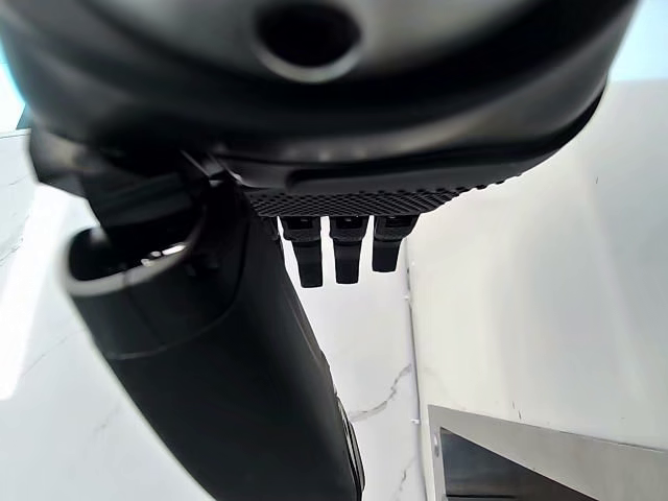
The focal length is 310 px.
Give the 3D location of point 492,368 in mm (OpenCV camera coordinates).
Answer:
(145, 97, 287)

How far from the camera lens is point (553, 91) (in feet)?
0.163

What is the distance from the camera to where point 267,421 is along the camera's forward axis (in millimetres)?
67

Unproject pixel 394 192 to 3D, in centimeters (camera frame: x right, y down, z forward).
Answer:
(1.4, -1.6, 7.3)

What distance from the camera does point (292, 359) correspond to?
69 millimetres

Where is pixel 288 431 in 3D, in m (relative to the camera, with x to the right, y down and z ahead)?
(-0.010, 0.038, 0.071)

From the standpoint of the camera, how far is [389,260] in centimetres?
16.6

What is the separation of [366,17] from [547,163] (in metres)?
0.242

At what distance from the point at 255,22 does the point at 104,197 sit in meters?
0.035

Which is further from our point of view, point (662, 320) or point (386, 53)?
point (662, 320)

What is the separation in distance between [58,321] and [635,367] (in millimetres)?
631

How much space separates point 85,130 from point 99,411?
515 mm

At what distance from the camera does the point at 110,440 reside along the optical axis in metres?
0.412

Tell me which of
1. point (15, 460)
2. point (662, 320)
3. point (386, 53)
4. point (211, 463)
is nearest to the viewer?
point (386, 53)

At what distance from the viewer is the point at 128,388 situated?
0.181 ft

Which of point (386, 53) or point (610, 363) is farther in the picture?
point (610, 363)

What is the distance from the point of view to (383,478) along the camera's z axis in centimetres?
42.6

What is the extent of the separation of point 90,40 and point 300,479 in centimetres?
9.3

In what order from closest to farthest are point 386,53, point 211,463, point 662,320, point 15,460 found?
point 386,53, point 211,463, point 662,320, point 15,460

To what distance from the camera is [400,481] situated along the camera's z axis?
1.398 ft

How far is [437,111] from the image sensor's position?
0.160 ft

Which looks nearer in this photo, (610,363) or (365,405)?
(610,363)

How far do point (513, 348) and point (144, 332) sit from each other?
27.8 centimetres
